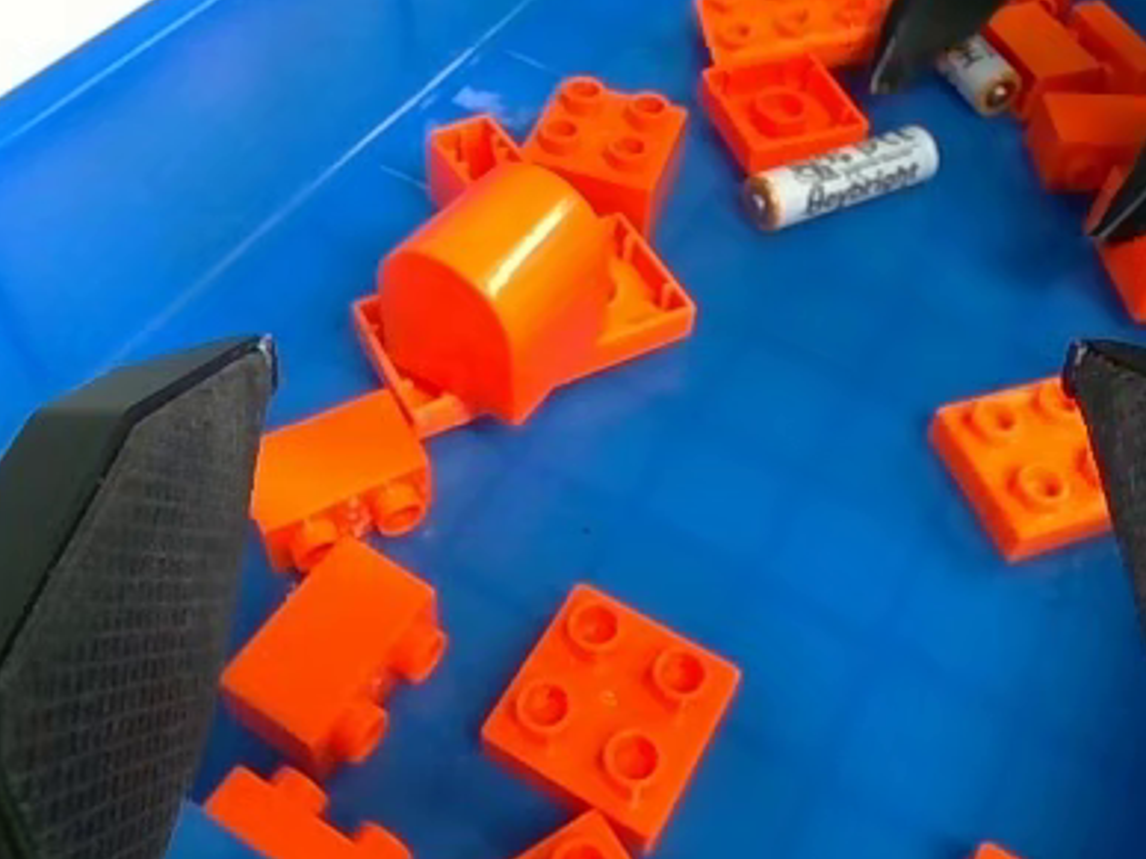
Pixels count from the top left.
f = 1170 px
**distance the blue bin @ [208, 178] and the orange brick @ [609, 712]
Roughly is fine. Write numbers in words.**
Five inches.

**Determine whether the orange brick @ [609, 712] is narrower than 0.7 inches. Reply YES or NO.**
NO.

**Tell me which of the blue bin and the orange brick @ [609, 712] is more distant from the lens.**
The blue bin.

